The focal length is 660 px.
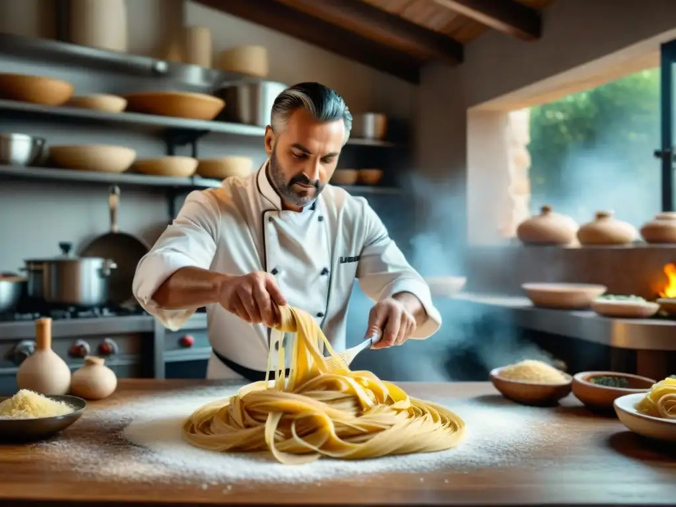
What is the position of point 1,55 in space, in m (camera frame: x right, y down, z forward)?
(-2.09, -1.23, 4.11)

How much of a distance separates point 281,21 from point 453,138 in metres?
1.59

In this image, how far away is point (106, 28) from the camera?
163 inches

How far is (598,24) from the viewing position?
350 cm

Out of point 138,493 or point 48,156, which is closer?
point 138,493

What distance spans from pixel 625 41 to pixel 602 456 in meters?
2.51

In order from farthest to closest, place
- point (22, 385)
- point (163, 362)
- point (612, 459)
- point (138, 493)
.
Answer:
point (163, 362)
point (22, 385)
point (612, 459)
point (138, 493)

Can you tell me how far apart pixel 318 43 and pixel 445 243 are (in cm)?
188

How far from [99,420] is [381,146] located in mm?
3786

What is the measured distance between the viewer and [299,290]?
249 centimetres

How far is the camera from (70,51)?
409cm

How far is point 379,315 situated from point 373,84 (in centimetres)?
392

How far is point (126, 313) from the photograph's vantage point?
379 centimetres

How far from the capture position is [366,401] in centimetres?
175

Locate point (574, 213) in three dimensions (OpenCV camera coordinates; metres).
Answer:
(1.64, -0.28, 4.59)

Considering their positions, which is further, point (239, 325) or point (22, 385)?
point (239, 325)

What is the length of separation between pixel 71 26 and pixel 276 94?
133cm

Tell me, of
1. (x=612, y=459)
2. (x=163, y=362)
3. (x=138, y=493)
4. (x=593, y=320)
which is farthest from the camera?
(x=163, y=362)

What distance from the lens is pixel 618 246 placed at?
3609 mm

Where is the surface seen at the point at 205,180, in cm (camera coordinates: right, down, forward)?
(-85, -47, 426)

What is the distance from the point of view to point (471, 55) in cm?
474

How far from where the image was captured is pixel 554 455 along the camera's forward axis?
152 centimetres

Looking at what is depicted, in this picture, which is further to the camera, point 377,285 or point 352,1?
point 352,1
